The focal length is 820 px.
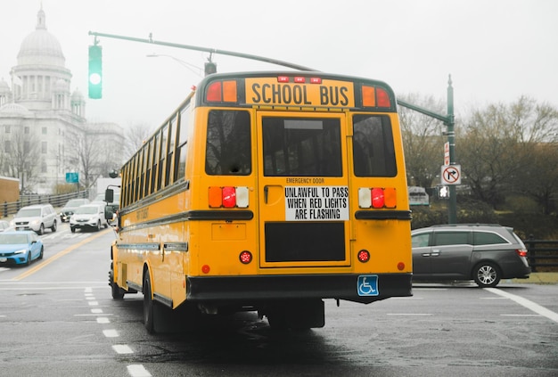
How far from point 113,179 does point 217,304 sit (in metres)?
55.5

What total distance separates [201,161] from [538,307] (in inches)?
349

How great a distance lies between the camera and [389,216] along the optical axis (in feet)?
30.0

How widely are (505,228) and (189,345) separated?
13.5 meters

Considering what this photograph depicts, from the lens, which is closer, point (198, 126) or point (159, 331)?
point (198, 126)

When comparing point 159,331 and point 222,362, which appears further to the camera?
point 159,331

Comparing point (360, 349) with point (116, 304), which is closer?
point (360, 349)

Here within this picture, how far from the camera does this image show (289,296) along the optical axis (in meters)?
8.73

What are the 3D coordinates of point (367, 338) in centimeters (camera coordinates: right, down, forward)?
(119, 201, 1098)

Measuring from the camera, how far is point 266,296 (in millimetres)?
8680

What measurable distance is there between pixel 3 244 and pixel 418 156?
4083 centimetres

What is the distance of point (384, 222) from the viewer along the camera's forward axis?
359 inches

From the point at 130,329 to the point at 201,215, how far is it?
4.40 m

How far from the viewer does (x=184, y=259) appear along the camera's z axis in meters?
8.95

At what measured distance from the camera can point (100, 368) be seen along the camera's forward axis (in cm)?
859

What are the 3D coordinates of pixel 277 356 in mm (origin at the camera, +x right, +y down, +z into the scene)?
(-15, 1922, 9375)

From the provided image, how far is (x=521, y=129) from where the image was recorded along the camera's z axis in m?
65.1

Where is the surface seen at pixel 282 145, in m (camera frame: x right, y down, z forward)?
(0.03, -0.47, 9.04)

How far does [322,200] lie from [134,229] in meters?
5.94

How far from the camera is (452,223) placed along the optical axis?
25203 millimetres

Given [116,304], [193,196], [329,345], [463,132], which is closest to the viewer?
[193,196]

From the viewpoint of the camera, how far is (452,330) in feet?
38.9

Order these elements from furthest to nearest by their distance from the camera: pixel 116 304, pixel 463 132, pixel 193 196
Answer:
pixel 463 132 > pixel 116 304 > pixel 193 196
